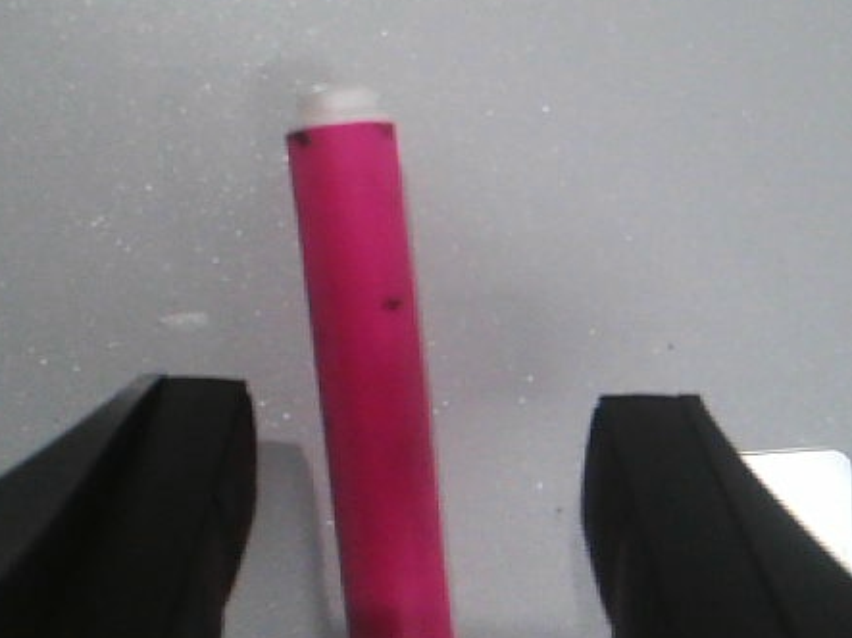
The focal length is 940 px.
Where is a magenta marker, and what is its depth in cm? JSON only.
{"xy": [343, 158], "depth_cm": 13.0}
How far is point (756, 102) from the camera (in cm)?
14.9
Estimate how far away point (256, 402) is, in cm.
14.5
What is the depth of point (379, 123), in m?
0.132
